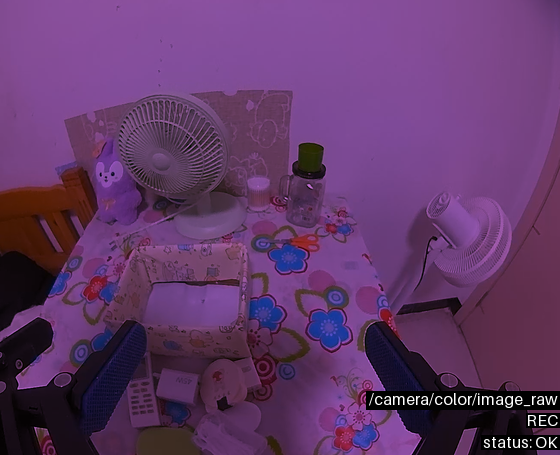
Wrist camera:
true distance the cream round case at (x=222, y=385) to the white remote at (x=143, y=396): 12.0 cm
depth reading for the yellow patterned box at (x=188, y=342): 31.2 cm
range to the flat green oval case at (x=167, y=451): 22.9 cm
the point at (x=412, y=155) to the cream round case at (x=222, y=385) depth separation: 37.8 cm
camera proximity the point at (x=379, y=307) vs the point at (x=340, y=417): the point at (x=340, y=417)
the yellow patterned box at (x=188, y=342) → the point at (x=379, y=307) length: 33.7 cm
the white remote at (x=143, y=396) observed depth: 27.8 cm
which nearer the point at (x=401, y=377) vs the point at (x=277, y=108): the point at (x=401, y=377)
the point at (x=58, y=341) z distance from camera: 33.0 cm
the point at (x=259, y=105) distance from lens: 57.1 cm
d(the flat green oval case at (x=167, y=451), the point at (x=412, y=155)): 86.1 cm
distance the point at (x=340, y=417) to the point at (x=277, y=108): 62.3 cm
